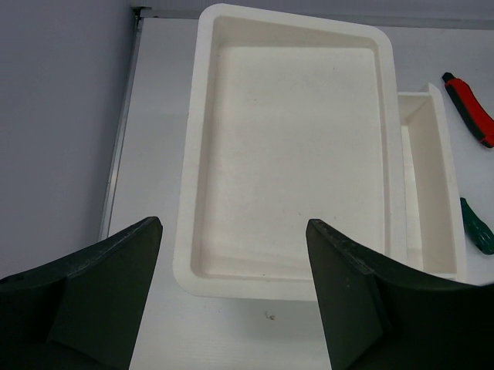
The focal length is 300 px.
My fingers vs the shallow rectangular tray at pixel <189, 170>: how far apart, left to right? Report lengths in centimetres. Answer: Left: 4.0 centimetres.
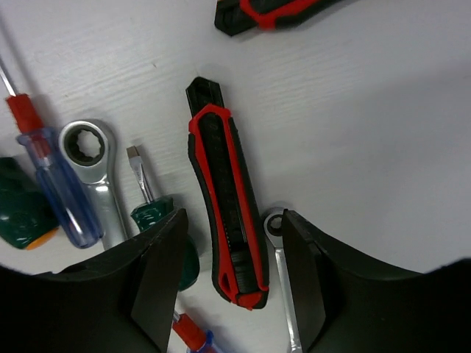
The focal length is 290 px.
My fingers vs the red utility knife: how far apart, left to right? Report lengths in centimetres. Answer: Left: 0.3 centimetres.
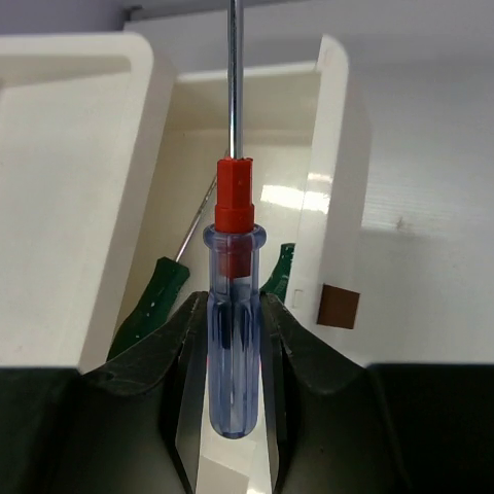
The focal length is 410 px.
My fingers vs the drawer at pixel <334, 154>: how far apart, left to right? Report lengths in centimetres. Answer: Right: 4.6 centimetres.
